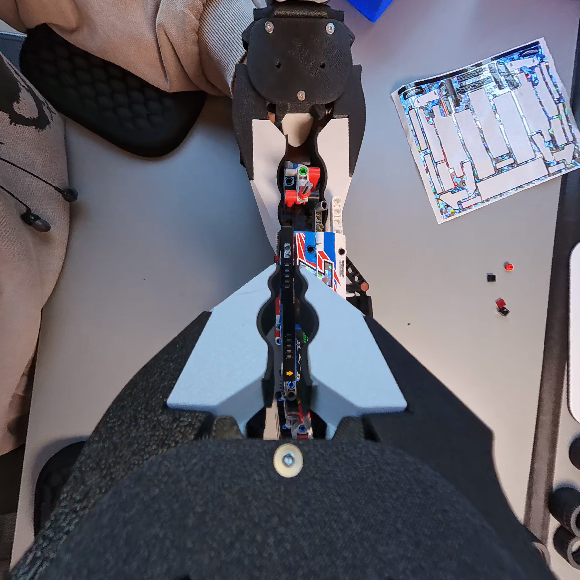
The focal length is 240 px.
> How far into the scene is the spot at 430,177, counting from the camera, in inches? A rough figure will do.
Roughly 11 in.
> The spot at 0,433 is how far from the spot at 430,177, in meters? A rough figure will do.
0.56 m
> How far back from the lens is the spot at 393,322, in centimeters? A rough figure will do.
The spot at 393,322 sits about 29 cm away.
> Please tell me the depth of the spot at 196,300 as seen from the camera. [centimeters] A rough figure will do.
Estimated at 28 cm.
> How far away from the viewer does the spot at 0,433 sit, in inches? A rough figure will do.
Looks like 10 in.
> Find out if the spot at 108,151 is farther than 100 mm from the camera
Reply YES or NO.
YES
